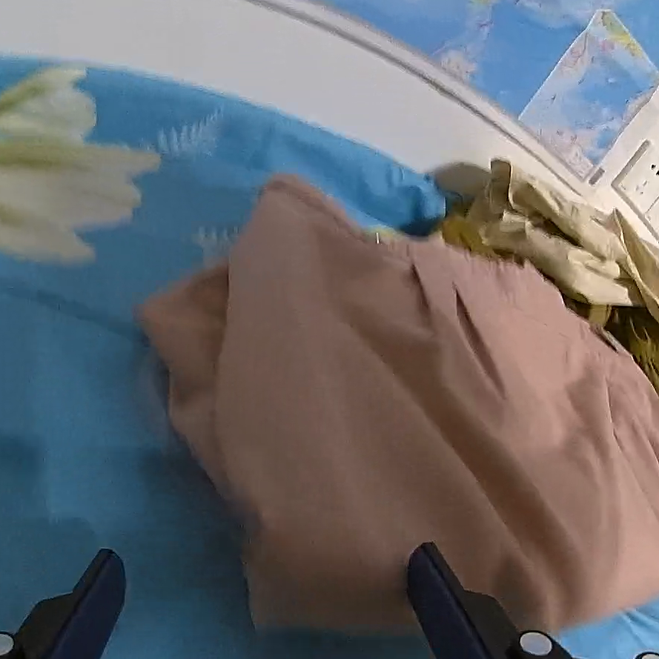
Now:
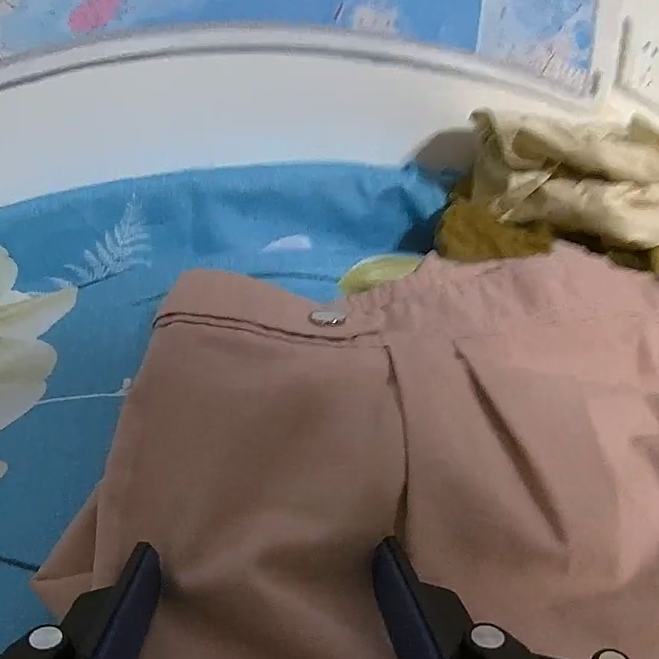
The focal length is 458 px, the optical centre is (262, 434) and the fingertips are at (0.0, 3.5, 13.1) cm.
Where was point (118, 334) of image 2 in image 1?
[193, 200]
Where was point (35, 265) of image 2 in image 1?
[113, 127]
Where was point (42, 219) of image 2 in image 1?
[138, 94]
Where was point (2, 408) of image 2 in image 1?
[93, 216]
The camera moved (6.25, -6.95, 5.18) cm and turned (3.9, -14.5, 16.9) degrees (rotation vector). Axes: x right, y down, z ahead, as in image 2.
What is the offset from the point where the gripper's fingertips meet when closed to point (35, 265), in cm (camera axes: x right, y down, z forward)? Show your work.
Same point in image 1: (113, 127)
Lens distortion: too large to triangulate
Depth by eye ≈ 27.5 cm
Right of the camera ≈ -15.8 cm
Down from the camera ≈ -11.8 cm
From the fingertips = (right, down, depth) − fingertips = (-15.8, -11.8, 27.5) − (0.0, 3.5, 13.1) = (-15.8, -15.3, 14.4) cm
Between the fingers? no
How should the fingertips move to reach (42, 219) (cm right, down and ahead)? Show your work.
Same point in image 1: (138, 94)
Lens distortion: too large to triangulate
Depth by eye ≈ 26.0 cm
Right of the camera ≈ -14.9 cm
Down from the camera ≈ -14.7 cm
From the fingertips = (right, down, depth) − fingertips = (-14.9, -14.7, 26.0) − (0.0, 3.5, 13.1) = (-14.9, -18.2, 12.9) cm
Between the fingers? no
